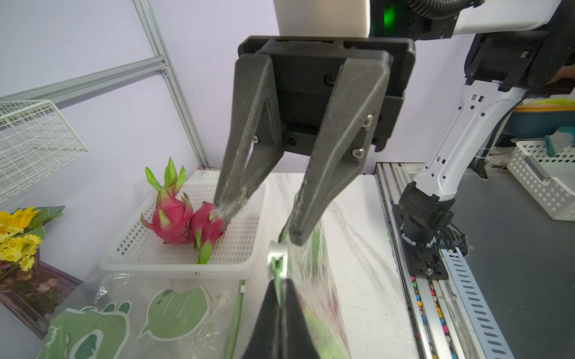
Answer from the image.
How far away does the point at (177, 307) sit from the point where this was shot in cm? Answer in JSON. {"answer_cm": 35.1}
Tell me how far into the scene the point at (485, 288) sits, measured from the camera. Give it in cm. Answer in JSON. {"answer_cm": 40.6}
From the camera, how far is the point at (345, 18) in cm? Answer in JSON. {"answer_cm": 10.5}
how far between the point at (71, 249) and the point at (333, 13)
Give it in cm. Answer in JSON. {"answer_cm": 67.2}
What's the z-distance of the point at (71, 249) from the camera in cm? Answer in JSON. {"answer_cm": 46.5}
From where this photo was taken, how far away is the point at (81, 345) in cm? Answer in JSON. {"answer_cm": 30.2}
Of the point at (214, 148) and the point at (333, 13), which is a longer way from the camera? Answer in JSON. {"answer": "point at (214, 148)"}
